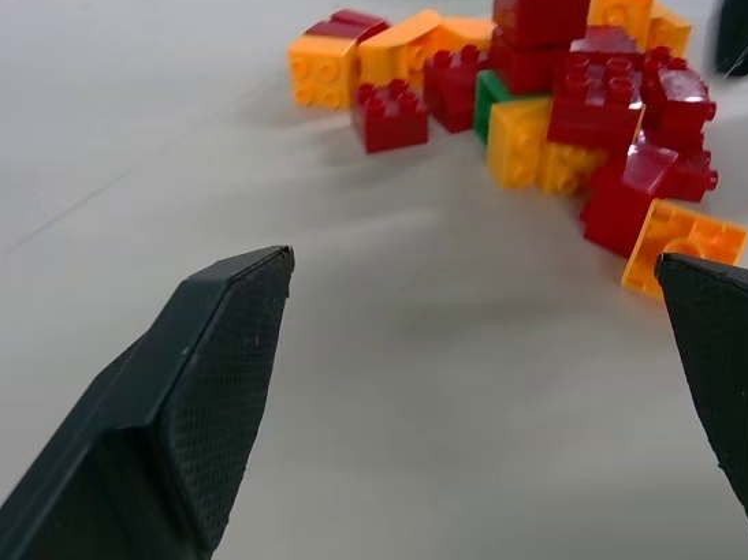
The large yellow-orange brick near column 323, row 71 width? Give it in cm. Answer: 3.6 cm.
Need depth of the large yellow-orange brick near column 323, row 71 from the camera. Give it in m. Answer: 0.286 m.
